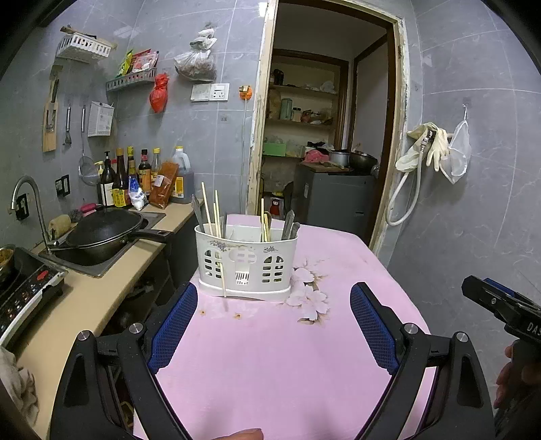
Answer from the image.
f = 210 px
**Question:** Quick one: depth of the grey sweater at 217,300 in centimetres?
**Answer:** No grey sweater visible

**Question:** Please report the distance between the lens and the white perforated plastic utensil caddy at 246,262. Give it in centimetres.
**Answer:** 35.4

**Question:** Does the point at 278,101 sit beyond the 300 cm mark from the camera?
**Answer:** No

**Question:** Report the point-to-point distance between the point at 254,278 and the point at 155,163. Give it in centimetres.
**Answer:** 80.5

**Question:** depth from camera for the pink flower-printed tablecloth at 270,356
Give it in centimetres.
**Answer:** 26.9

